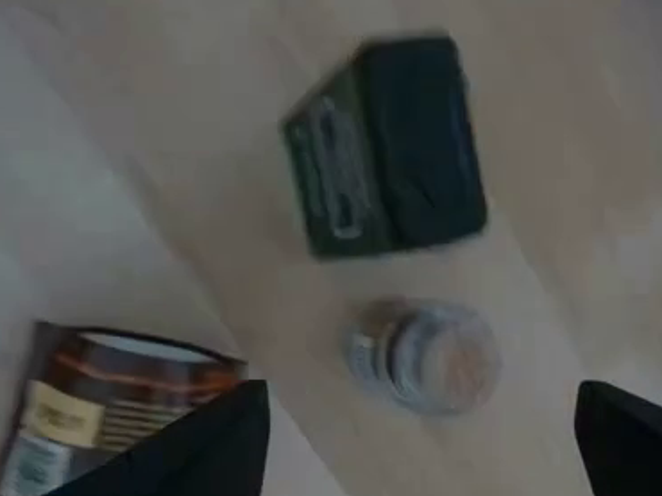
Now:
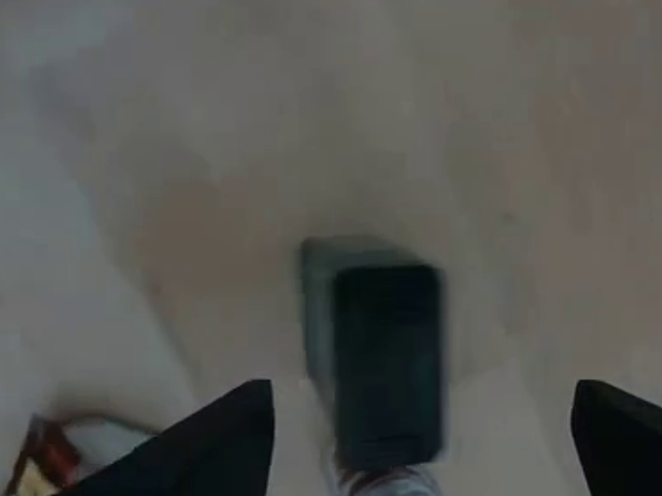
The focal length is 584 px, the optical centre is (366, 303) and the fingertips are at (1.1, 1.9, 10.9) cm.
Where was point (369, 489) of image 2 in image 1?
[408, 331]
